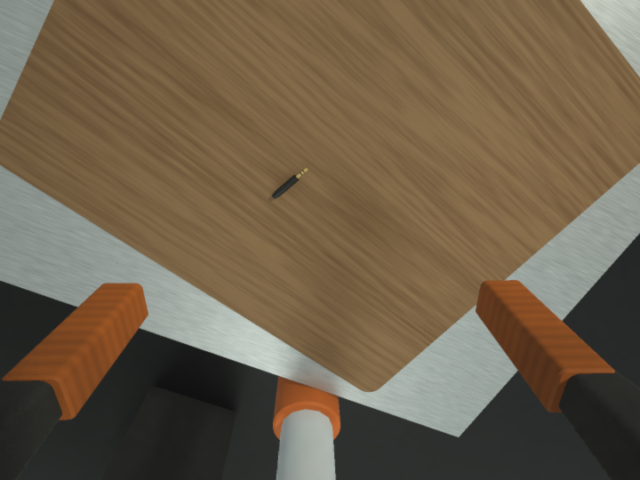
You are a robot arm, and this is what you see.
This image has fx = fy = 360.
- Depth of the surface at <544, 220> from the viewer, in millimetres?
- approximately 381 millimetres
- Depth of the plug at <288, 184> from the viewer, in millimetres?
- approximately 353 millimetres
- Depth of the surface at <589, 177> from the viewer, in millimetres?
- approximately 363 millimetres
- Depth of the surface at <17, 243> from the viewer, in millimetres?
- approximately 383 millimetres
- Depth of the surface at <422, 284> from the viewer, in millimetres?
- approximately 410 millimetres
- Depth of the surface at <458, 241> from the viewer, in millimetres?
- approximately 389 millimetres
